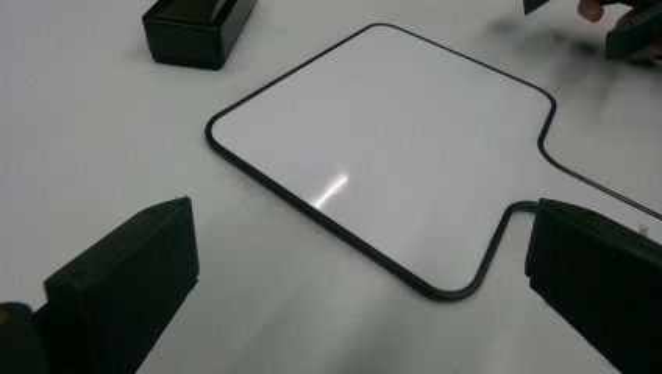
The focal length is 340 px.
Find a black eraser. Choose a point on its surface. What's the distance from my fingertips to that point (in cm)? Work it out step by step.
Where the fingertips would meet: at (360, 209), depth ≈ 11.4 cm
Black eraser: at (194, 27), depth ≈ 21.0 cm
Ahead = object depth - fingertip depth = 21.0 - 11.4 = 9.6 cm
Right of the fingertips ≈ -9.5 cm
Down from the fingertips ≈ -10.7 cm
Distance = √(ahead² + right² + down²) = √(9.6² + (-9.5)² + (-10.7)²) = 17.2 cm
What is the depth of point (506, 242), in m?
0.17
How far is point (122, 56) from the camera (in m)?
0.23
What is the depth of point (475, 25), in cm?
33.2
